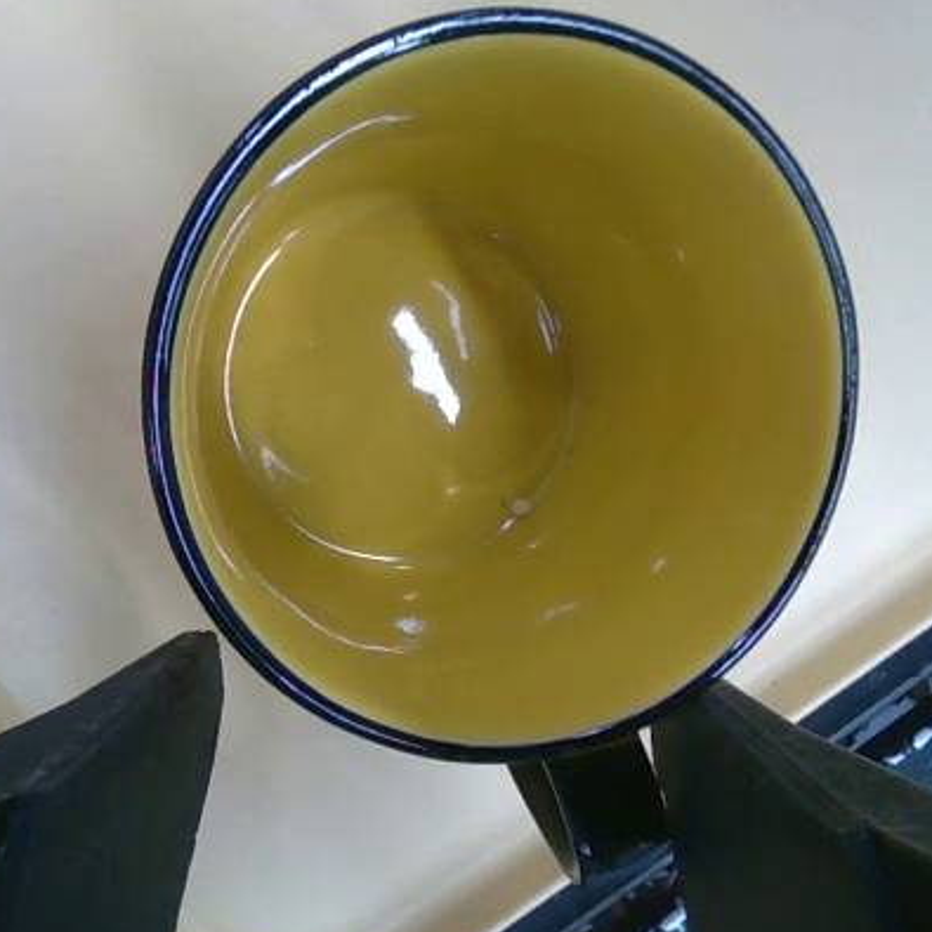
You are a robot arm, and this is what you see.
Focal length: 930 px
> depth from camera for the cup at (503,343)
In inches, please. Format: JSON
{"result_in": 7.2}
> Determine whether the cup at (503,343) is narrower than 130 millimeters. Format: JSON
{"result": true}
